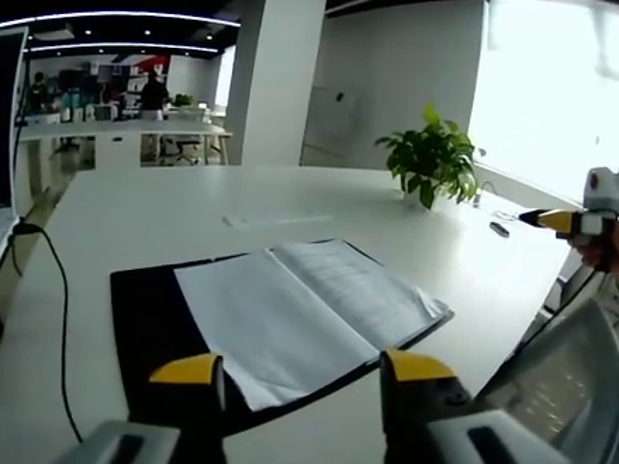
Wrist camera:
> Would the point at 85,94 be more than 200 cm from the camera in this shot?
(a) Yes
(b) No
a
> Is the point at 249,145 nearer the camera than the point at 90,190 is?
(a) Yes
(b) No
b
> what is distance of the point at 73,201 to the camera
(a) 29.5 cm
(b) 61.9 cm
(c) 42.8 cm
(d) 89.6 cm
b
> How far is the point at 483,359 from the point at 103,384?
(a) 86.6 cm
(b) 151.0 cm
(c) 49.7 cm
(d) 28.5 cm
c
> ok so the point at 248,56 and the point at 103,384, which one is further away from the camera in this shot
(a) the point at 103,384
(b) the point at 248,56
b
